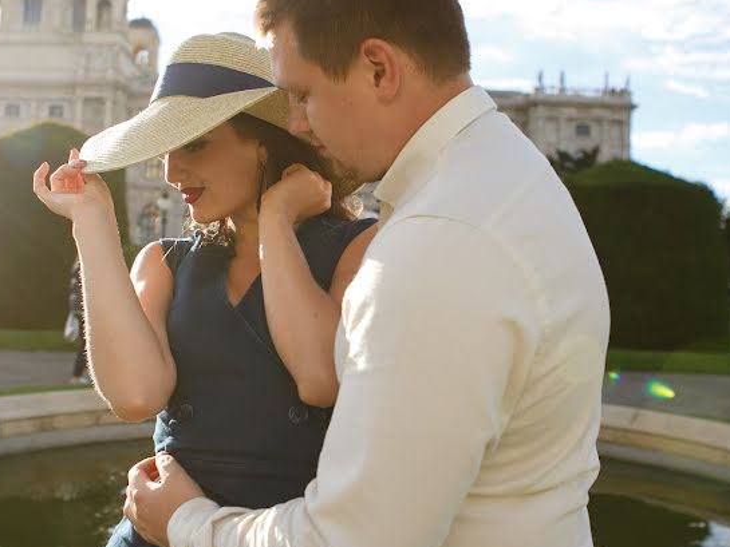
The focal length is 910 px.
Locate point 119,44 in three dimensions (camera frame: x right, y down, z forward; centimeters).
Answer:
(-1449, -1354, 5333)

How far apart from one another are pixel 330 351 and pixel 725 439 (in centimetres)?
465

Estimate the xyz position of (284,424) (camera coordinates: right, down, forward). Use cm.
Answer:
(-12, 23, 140)

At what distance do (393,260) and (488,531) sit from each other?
36 cm

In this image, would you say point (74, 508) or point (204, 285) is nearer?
point (204, 285)

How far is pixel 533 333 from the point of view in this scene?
0.97 meters

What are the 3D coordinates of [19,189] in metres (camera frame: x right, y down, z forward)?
(-5.24, -1.28, 13.65)

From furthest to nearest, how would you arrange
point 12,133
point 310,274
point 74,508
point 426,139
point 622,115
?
point 622,115
point 12,133
point 74,508
point 310,274
point 426,139

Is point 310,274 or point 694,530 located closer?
point 310,274

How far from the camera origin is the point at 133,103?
53.5 m

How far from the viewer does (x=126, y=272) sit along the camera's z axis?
1.38 m

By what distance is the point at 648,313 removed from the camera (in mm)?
13203

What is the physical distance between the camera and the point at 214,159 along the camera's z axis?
1.49 meters

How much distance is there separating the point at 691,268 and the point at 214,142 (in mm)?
13106

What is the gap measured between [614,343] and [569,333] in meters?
13.1

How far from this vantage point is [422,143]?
1118 mm

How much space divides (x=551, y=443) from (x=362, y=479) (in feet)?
0.98

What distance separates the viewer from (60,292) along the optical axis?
13558 millimetres

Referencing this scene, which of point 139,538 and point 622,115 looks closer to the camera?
point 139,538

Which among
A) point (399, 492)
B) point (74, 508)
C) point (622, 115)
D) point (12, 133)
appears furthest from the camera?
point (622, 115)

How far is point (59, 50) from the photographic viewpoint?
5312cm

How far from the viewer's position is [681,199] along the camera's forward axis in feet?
45.7

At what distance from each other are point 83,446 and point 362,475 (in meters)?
4.90
